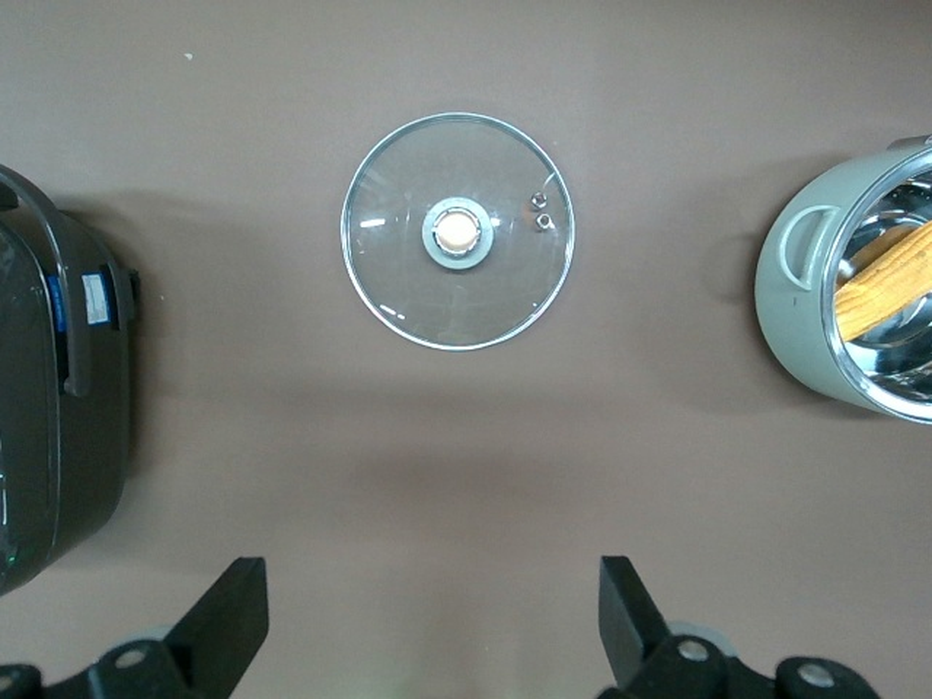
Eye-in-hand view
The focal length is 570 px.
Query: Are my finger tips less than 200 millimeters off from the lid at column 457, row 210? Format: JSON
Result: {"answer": false}
